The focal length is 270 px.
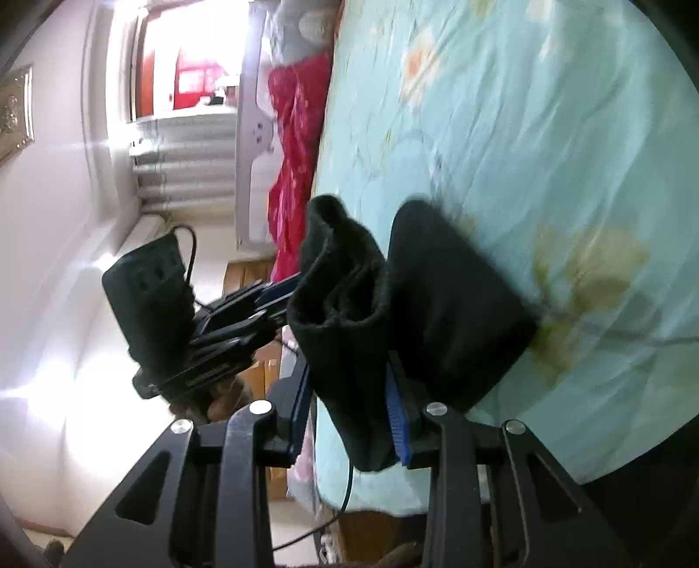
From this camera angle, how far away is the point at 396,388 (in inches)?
3.45

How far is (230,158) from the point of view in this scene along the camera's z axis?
101.10 inches

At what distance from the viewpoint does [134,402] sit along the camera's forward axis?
1439mm

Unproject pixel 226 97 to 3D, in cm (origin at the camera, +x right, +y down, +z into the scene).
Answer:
(-130.0, -208.7, 214.6)

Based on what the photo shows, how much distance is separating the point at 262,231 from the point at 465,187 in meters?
2.45

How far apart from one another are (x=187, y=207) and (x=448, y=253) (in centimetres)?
351.9

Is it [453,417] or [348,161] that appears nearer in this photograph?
[453,417]

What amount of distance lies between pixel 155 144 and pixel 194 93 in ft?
2.80

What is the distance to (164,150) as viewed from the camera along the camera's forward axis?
2213 millimetres

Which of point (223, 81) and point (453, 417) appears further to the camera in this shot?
point (223, 81)

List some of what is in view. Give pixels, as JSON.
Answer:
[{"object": "pants", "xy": [349, 306]}]

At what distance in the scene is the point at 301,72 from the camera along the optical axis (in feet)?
2.57

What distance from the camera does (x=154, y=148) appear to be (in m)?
2.15

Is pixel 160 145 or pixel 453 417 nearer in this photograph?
pixel 453 417

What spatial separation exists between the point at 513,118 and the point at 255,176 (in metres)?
2.21

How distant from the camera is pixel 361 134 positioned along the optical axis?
0.42 m

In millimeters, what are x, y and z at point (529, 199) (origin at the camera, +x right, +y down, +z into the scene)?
(94, -47, 110)

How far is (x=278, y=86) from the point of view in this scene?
3.513 feet
